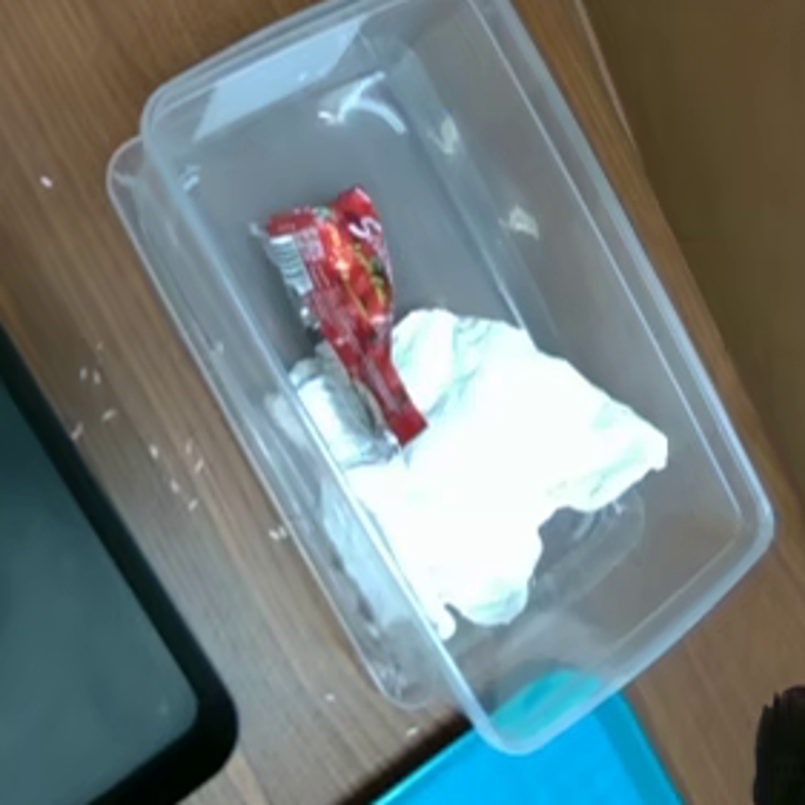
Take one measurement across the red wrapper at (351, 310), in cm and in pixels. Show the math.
True span ≈ 12.6 cm
Opposite edges: (314, 207), (399, 442)
Span in pixels = sqrt((399 - 314)^2 + (442 - 207)^2) = 250 px
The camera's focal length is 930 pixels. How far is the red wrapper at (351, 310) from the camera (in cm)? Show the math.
Depth = focal length * true span / span in pixels = 930 * 12.6 / 250 = 46.9 cm
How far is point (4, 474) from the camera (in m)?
0.427
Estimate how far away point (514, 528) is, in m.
0.485
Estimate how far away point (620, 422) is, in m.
0.479
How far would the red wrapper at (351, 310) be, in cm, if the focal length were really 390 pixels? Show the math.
Depth = focal length * true span / span in pixels = 390 * 12.6 / 250 = 19.7 cm
